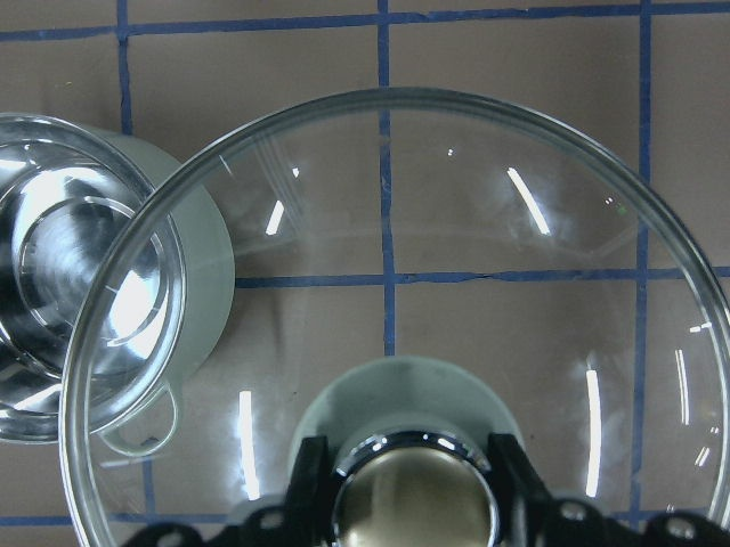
In this picture, how far from the camera is the surface at column 200, row 90? Seen from the camera, the surface at column 200, row 90 lies at a depth of 48.8 centimetres.
What depth does the camera see the surface at column 143, row 119 at? The image puts the surface at column 143, row 119 at a depth of 49.2 centimetres.
From this vantage point, how far off is the surface at column 514, row 400? From the viewpoint of this photo, the surface at column 514, row 400 is 50.0 centimetres away.
Report the depth value at the surface at column 366, row 494. In this image, the depth of the surface at column 366, row 494 is roughly 12.7 centimetres.
Would you say the surface at column 456, row 373 sits under 9.7 centimetres away from the camera? Write 1 for yes and 0 for no. 0
Can you tell how far the surface at column 488, row 33 is from the camera? Seen from the camera, the surface at column 488, row 33 lies at a depth of 47.4 centimetres.
Taking 50 centimetres as the threshold, is the surface at column 411, row 106 beyond it from the camera? Write 1 for yes and 0 for no. 0
